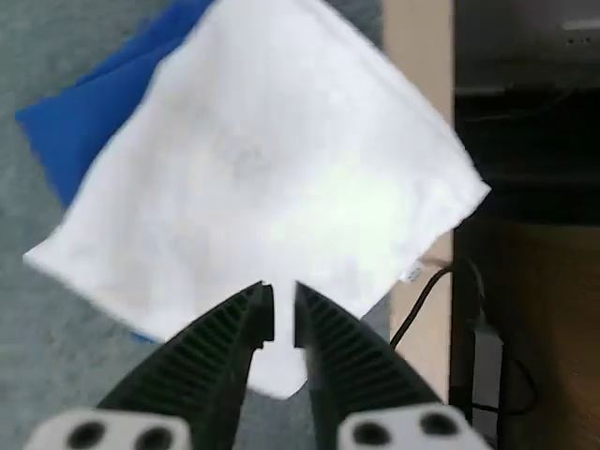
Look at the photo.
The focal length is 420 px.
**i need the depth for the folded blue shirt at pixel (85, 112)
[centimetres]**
Looks like 25.8 cm.

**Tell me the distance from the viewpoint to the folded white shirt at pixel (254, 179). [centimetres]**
Depth: 25.1 cm.

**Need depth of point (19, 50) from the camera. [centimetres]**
Looks like 26.6 cm.

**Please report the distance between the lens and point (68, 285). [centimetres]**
28.2 cm.

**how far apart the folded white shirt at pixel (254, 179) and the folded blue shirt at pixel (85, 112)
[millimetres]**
110 mm or so.

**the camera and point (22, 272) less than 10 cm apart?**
no

